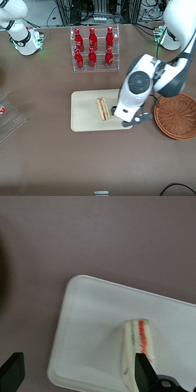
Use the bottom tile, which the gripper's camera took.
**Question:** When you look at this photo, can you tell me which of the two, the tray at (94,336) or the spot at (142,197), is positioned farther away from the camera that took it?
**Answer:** It's the tray at (94,336).

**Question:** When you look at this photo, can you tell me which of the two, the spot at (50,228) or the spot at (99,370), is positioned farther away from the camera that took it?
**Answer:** It's the spot at (99,370).

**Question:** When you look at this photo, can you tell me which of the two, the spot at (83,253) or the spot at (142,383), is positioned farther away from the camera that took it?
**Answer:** It's the spot at (83,253).

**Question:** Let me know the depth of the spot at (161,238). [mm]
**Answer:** Maybe 365 millimetres.

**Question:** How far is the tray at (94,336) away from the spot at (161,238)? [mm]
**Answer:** Best guess: 243 millimetres.

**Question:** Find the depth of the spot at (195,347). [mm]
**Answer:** Roughly 413 millimetres from the viewpoint.

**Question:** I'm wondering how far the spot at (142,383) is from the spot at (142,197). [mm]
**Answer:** Estimated: 332 millimetres.

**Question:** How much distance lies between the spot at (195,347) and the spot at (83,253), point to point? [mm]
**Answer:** roughly 314 millimetres

